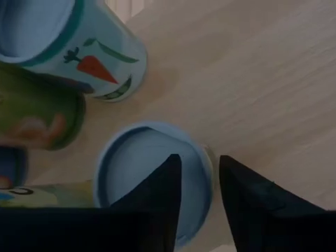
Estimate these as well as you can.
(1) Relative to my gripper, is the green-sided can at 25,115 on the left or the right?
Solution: For the green-sided can at 25,115, it's left.
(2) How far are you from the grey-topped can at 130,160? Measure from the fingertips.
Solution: roughly 4.3 cm
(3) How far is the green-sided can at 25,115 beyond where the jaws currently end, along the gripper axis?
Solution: Something like 4.5 cm.
